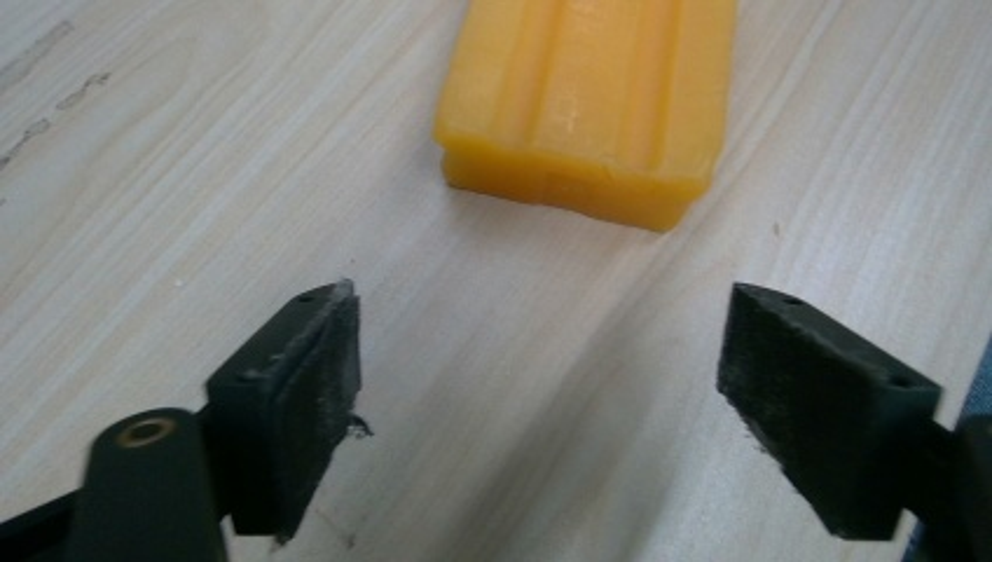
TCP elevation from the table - 2.9 cm
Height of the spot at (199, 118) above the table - 0.0 cm
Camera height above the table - 14.0 cm
